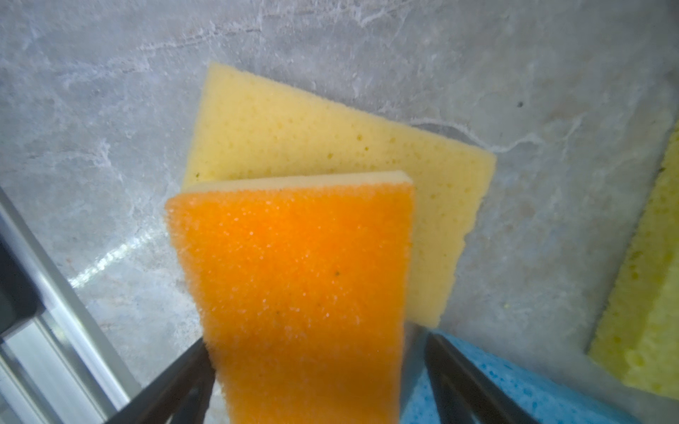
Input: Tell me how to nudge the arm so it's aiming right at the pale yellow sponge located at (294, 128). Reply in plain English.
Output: Needs 0.013 m left and 0.073 m up to point at the pale yellow sponge located at (294, 128).
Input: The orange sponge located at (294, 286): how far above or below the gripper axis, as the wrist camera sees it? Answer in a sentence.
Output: I'd say 0.036 m up.
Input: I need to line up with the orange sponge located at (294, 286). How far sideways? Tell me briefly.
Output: Roughly 0.010 m left for the orange sponge located at (294, 286).
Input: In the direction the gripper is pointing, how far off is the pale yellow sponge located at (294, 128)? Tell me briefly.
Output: Close to 0.037 m.
